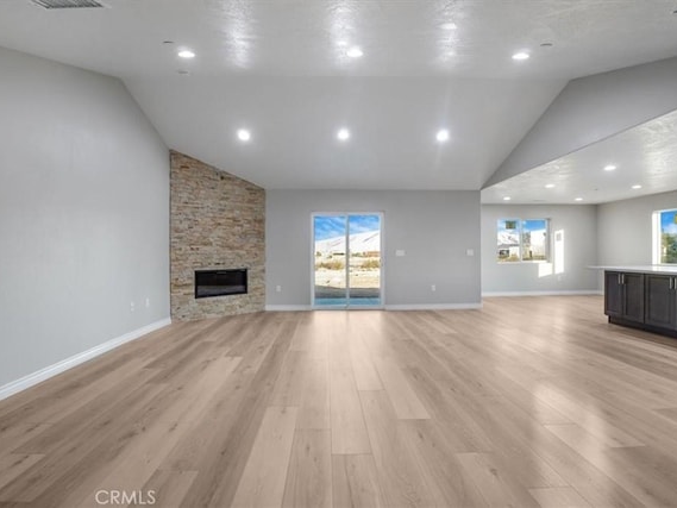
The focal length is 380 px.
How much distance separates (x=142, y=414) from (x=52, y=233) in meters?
2.04

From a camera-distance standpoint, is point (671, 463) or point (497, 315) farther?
point (497, 315)

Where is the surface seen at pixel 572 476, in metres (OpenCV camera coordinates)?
(1.20, 1.14, 1.99)

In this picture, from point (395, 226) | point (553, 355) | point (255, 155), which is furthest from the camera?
point (395, 226)

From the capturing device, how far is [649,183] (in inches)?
289

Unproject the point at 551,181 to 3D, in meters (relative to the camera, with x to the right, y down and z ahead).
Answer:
(3.71, -1.27, 6.75)

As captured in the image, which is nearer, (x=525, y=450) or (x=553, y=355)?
(x=525, y=450)

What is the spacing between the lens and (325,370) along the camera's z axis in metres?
3.74

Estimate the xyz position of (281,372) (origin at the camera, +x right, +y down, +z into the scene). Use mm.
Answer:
(-550, 1143, 3667)

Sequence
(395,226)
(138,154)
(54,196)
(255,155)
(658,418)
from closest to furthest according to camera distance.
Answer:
(658,418), (54,196), (138,154), (255,155), (395,226)

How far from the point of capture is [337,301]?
7.82 m

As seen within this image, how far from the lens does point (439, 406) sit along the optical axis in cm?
286

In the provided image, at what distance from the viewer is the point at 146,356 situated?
13.8ft

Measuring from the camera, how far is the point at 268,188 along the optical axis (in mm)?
7606

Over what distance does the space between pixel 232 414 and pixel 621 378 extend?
11.2ft

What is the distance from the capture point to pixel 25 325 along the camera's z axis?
3.25 metres

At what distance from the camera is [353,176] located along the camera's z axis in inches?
281

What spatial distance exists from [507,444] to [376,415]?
838mm

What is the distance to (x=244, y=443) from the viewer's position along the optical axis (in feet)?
7.54

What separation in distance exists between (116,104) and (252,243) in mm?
3354

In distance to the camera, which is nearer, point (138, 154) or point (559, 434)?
point (559, 434)

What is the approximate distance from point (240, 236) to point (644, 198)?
29.8 feet

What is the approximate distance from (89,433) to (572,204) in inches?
439
